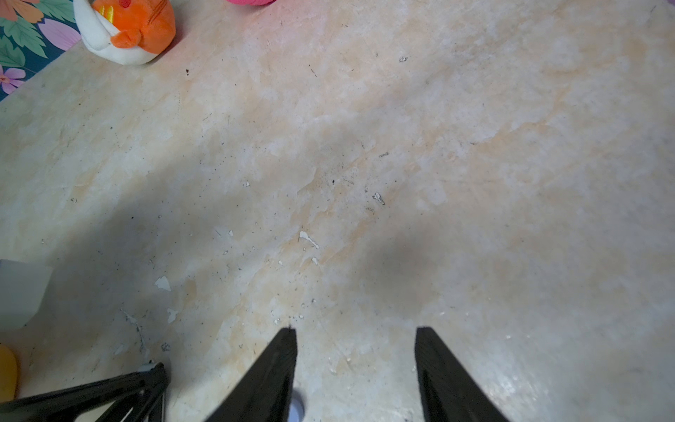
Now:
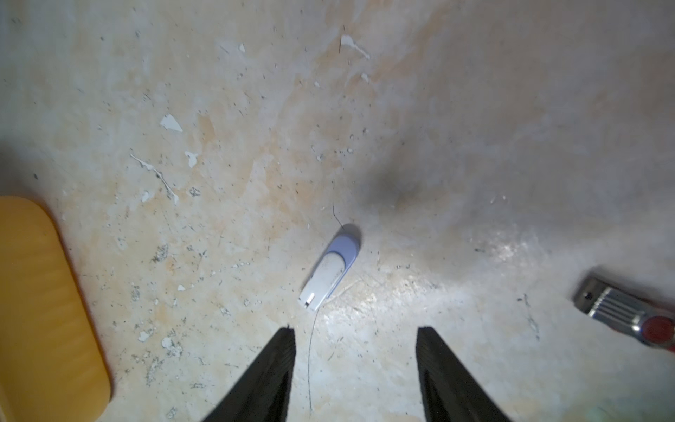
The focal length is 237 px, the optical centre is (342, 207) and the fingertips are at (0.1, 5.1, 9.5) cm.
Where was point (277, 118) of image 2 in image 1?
[248, 286]
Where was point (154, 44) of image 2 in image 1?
[169, 224]
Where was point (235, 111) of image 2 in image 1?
[216, 278]
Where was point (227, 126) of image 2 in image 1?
[207, 289]
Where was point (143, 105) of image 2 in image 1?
[146, 268]
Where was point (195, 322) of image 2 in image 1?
out of view
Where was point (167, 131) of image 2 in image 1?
[158, 290]
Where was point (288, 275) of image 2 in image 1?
out of view
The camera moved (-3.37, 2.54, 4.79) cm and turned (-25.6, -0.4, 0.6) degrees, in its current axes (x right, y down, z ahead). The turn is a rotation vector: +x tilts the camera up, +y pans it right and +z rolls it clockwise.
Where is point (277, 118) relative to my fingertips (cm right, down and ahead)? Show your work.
Same point in image 1: (248, 286)
Lens distortion: small, but non-square pixels can throw off triangulation
Depth by eye ≈ 15.4 cm
Right of the camera ≈ -4.2 cm
Down from the camera ≈ -5.4 cm
From the fingertips = (right, down, depth) - fingertips = (-4.2, -5.4, 15.4) - (0.1, 5.1, 9.5) = (-4.3, -10.5, 5.9) cm
Between the fingers? no
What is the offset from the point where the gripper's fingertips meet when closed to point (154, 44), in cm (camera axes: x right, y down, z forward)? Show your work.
Same point in image 1: (169, 224)
Lens distortion: small, but non-square pixels can throw off triangulation
Depth by eye ≈ 17.0 cm
Right of the camera ≈ -13.6 cm
Down from the camera ≈ -11.0 cm
From the fingertips = (right, down, depth) - fingertips = (-13.6, -11.0, 17.0) - (0.1, 5.1, 9.5) = (-13.7, -16.1, 7.5) cm
Between the fingers? no
